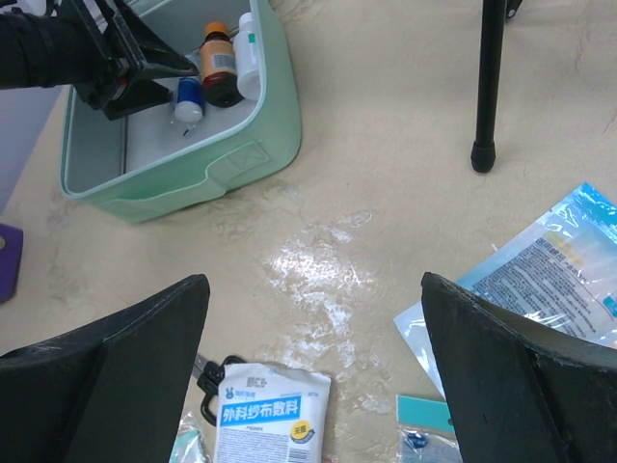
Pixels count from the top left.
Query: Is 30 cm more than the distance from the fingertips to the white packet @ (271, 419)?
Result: yes
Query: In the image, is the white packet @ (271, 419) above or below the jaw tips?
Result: In the image, the white packet @ (271, 419) is below the jaw tips.
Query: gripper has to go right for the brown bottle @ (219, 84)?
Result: no
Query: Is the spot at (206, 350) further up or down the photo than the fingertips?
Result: In the photo, the spot at (206, 350) appears further down.
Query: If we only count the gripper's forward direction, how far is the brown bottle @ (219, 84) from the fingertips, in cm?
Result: Close to 30.5 cm.
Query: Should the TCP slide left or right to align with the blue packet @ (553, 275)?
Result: Looks like right.
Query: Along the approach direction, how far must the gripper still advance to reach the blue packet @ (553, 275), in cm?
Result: Estimated 6.6 cm.
